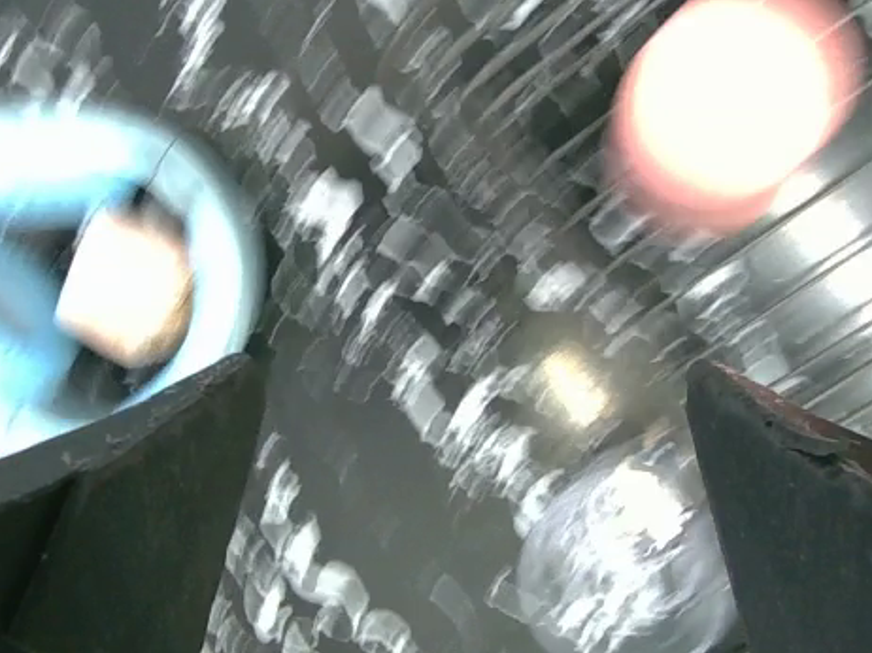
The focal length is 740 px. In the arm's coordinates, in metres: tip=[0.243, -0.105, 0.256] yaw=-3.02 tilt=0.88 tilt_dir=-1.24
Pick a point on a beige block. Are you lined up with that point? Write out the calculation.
Beige block: pixel (129, 285)
Spot straight below the gripper: (592, 306)
Error right in the image ≈ -0.241 m
Error up in the image ≈ 0.006 m
Image right, in the arm's axes = (cos(yaw), sin(yaw)) = (cos(-3.02), sin(-3.02)) = (-0.993, -0.121)
Image up, in the arm's axes = (-sin(yaw), cos(yaw)) = (0.121, -0.993)
Move = error right · image right + error up · image up = -0.241 · (-0.993, -0.121) + 0.006 · (0.121, -0.993) = (0.240, 0.023) m
Target = tip + move = (0.243, -0.105) + (0.240, 0.023) = (0.483, -0.082) m
Length of the move = √(0.240² + 0.023²) = 0.241 m
Lined up (within 0.02 m)? 0.241 ≥ 0.02, so no
